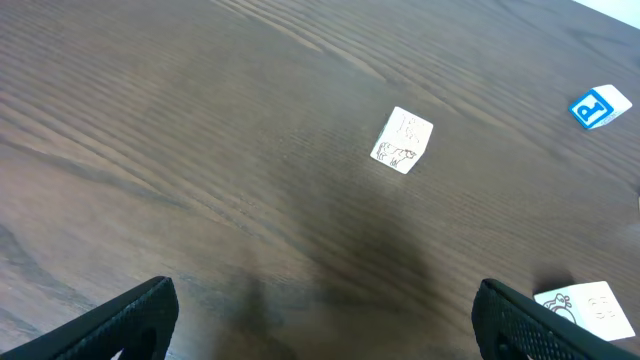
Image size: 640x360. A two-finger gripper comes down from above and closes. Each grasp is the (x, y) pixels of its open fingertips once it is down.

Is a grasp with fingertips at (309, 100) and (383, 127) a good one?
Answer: No

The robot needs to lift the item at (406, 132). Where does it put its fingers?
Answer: [[364, 131], [427, 165]]

